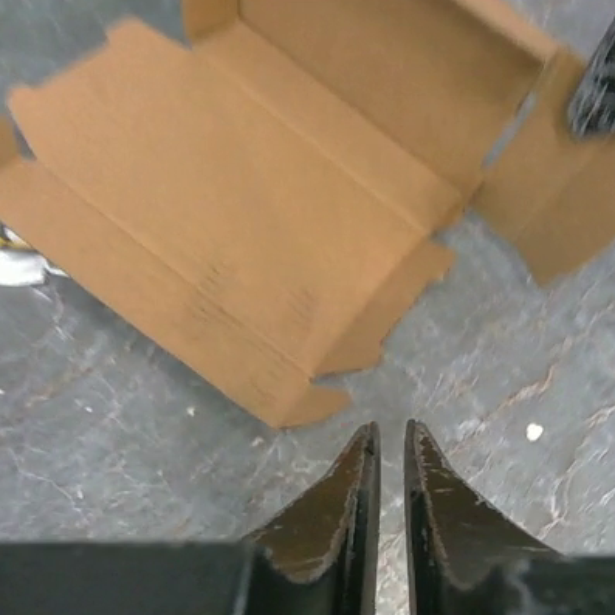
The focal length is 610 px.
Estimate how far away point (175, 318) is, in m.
0.211
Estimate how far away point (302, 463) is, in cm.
22.4
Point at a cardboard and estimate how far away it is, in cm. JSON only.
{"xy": [247, 186], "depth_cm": 23.5}
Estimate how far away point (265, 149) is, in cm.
24.3
